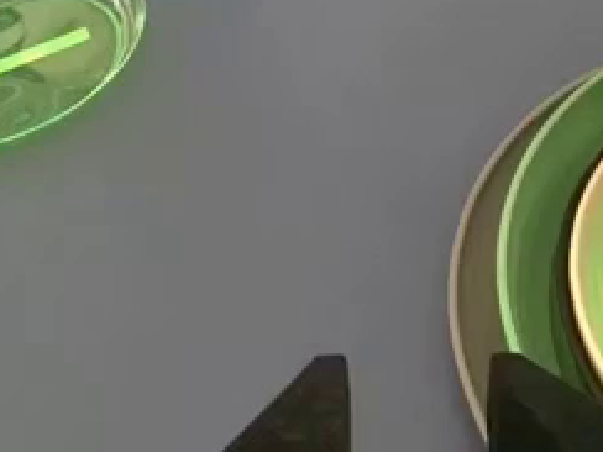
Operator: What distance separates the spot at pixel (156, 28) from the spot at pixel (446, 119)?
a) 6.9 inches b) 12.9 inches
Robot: a)
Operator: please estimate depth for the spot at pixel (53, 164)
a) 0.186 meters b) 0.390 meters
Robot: b)
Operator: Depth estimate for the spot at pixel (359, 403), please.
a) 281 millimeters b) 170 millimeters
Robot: a)
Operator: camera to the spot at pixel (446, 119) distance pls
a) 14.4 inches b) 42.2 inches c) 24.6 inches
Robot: a)
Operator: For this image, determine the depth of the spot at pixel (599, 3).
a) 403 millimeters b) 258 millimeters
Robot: a)
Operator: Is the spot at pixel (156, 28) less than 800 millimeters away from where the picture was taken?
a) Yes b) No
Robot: a)
